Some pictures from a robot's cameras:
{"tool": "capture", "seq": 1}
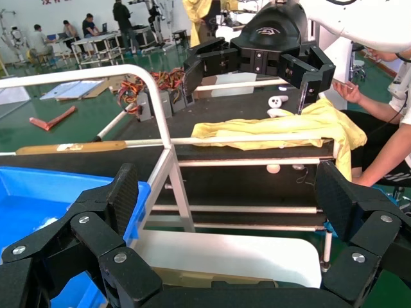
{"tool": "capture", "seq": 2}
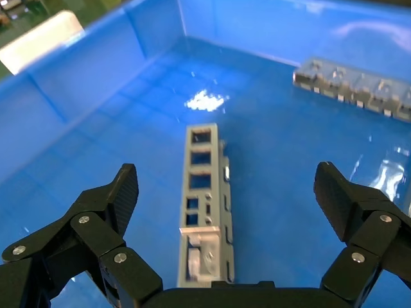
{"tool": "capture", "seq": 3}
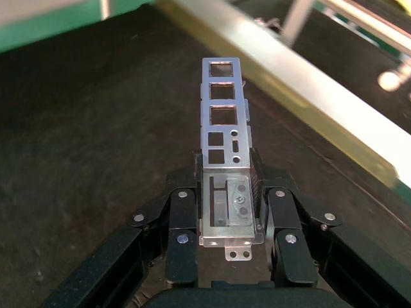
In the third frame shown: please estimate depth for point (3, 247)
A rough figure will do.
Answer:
about 0.20 m
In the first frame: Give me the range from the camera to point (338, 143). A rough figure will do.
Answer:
about 1.02 m
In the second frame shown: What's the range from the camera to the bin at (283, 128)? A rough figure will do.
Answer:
about 0.24 m
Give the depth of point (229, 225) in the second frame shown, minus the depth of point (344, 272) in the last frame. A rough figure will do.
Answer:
0.09 m
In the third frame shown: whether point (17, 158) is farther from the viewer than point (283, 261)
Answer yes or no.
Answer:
yes
